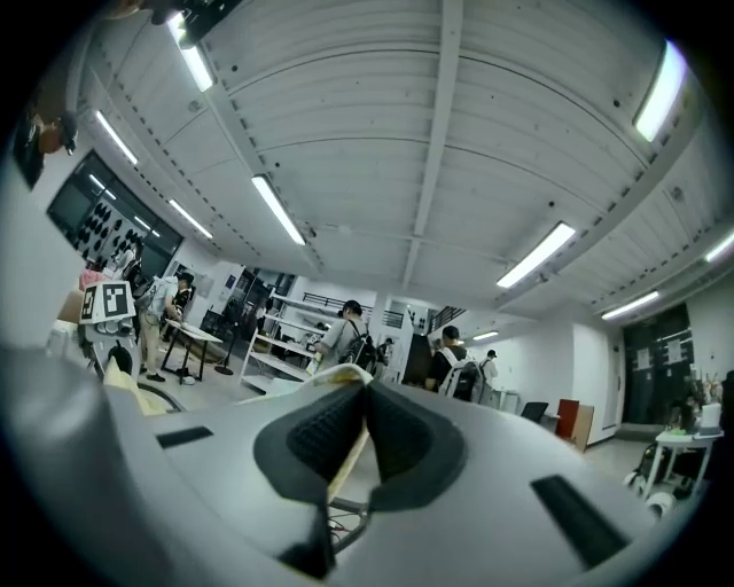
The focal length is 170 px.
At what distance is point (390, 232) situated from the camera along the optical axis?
7.657ft

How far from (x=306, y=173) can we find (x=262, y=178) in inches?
20.56

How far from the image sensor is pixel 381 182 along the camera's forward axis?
1642 millimetres

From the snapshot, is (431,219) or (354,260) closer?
(431,219)

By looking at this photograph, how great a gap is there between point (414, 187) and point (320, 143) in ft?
3.419

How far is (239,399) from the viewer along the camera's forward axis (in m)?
2.028

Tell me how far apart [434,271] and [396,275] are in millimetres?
803

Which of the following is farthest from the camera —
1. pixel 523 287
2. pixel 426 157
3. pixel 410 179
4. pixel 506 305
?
pixel 506 305

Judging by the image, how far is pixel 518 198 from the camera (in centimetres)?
126.6

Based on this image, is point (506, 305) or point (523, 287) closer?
point (523, 287)

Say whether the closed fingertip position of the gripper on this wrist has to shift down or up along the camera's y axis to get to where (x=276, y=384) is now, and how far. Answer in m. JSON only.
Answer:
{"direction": "down", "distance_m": 0.987}

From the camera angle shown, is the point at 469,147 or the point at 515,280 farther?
the point at 515,280

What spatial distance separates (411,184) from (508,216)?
1133 mm

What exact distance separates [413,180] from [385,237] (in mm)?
1024

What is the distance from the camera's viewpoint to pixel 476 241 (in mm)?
2013

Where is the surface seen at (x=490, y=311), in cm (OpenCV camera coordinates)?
(255.9, 31.7, 324.2)

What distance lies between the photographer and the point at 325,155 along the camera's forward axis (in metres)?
1.439

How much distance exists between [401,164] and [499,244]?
1.599 m

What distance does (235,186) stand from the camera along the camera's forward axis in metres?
1.947

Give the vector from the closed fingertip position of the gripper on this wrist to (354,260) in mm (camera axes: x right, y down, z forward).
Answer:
(-288, -750, 3224)

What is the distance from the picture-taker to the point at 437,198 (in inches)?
64.47

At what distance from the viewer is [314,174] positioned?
1.689 metres

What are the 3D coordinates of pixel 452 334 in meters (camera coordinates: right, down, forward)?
(0.848, 0.390, 1.660)

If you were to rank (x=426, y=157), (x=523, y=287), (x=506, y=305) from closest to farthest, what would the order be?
(x=426, y=157) → (x=523, y=287) → (x=506, y=305)

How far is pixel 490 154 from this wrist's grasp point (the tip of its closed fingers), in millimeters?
1848

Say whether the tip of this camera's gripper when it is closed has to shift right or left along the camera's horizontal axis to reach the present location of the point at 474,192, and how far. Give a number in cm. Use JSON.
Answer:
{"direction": "right", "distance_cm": 104.5}

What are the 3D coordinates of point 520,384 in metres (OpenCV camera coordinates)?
(3.528, 2.079, 3.032)
